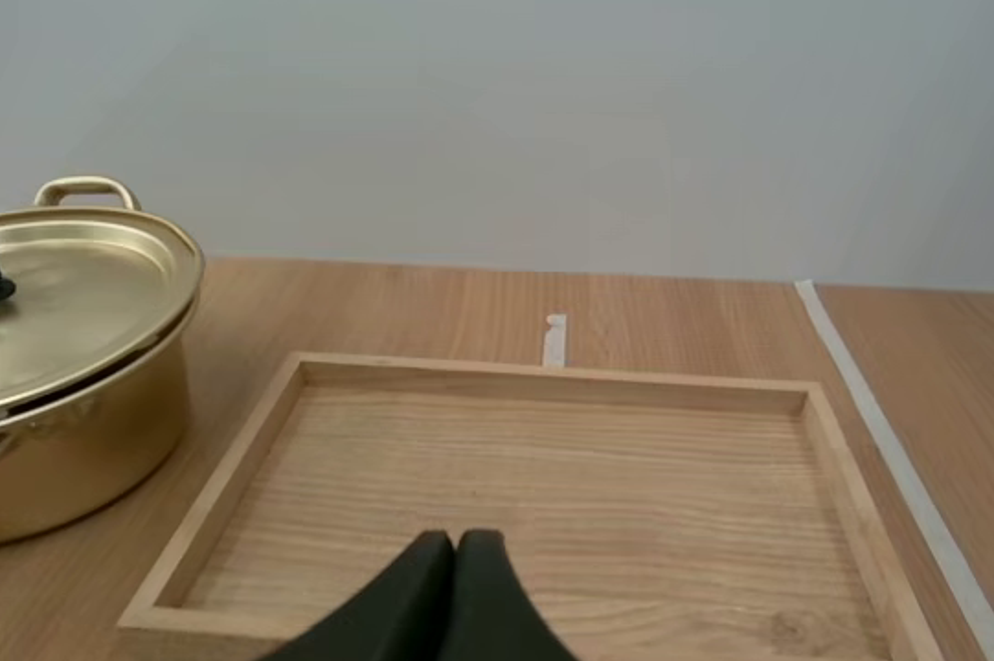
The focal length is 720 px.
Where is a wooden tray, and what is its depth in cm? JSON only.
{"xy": [553, 476], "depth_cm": 30.7}
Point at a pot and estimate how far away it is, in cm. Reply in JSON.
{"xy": [57, 393], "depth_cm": 24.6}
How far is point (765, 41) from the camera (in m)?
0.394
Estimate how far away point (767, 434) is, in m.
0.335
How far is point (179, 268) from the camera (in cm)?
30.9
